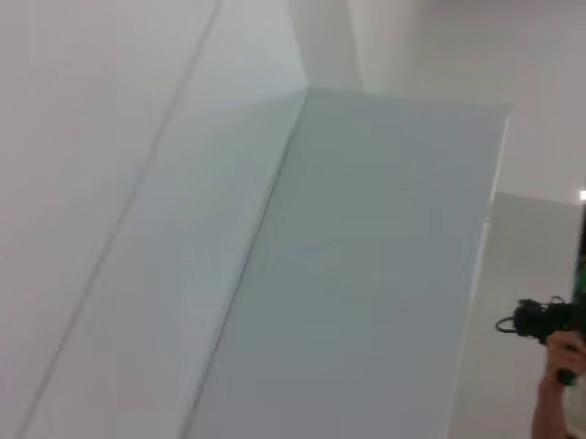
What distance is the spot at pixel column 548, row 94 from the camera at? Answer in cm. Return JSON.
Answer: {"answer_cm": 218.0}
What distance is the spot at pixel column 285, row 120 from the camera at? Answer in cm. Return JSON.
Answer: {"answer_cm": 103.0}
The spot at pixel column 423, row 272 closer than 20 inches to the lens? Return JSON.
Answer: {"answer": false}
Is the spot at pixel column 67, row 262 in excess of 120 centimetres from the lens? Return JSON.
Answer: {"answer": false}
